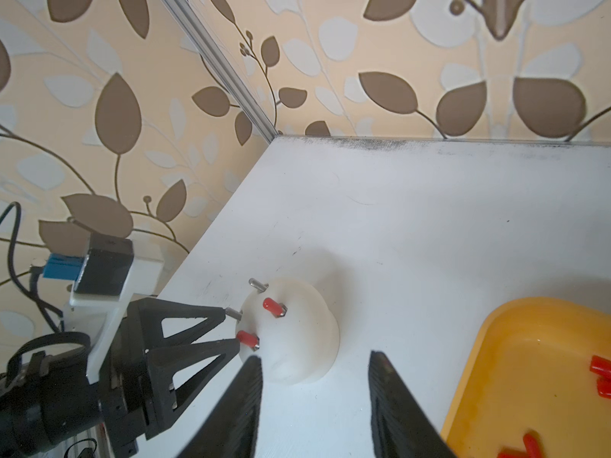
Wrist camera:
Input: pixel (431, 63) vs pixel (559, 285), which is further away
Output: pixel (431, 63)
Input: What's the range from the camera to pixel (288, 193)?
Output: about 0.578 metres
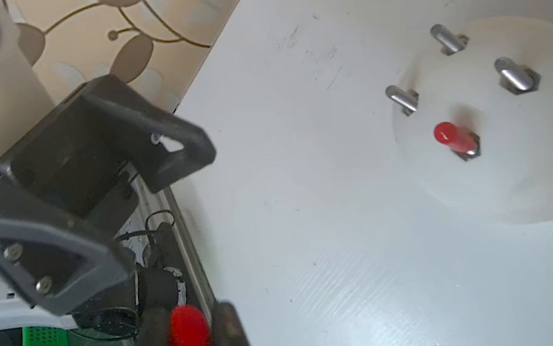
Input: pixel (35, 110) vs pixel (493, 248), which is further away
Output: pixel (493, 248)
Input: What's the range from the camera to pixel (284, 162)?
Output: about 0.481 metres
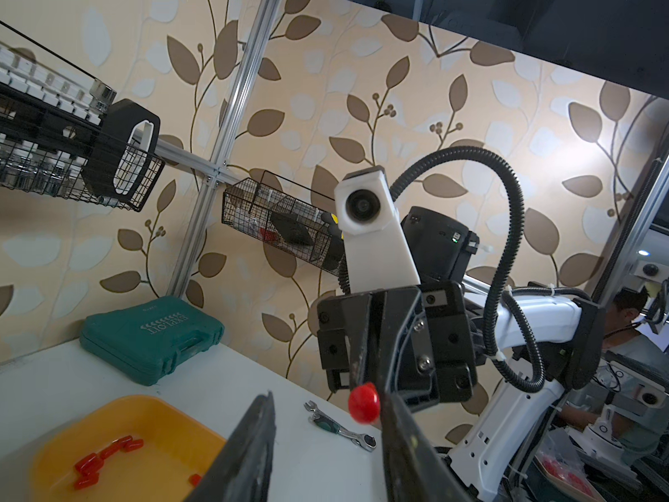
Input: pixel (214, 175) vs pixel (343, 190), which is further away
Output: pixel (214, 175)
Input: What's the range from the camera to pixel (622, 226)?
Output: about 0.651 metres
